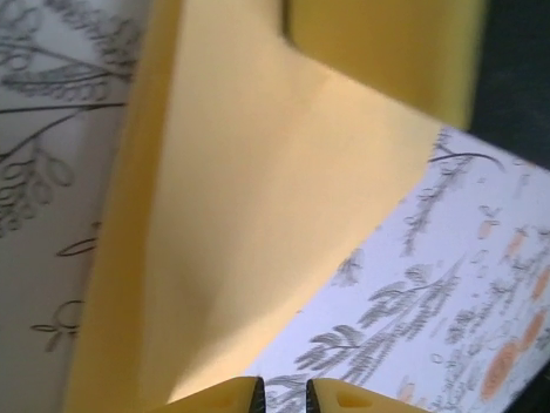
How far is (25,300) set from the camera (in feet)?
0.243

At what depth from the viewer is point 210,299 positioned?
100 millimetres

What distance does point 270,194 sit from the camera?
10.2cm

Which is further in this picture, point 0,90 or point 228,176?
point 228,176

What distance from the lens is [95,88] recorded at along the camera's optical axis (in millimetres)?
72

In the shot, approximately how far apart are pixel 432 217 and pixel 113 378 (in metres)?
0.110

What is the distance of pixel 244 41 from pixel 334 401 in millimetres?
67

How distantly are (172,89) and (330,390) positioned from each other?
0.060 metres

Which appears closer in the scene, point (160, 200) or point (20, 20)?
point (20, 20)

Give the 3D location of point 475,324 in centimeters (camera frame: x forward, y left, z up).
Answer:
(20.8, -9.3, -5.5)

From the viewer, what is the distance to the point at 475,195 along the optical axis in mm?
168

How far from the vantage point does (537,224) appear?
8.70 inches

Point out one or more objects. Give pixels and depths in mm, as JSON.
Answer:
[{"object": "paper", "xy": [251, 218], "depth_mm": 101}]

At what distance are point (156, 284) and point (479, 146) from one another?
0.401 feet

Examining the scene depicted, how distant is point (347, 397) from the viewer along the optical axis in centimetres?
7.8

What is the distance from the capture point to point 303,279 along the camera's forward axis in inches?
4.65

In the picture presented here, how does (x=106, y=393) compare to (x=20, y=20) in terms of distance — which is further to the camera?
(x=106, y=393)

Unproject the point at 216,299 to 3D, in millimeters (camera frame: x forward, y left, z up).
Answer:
(101, 13, -21)
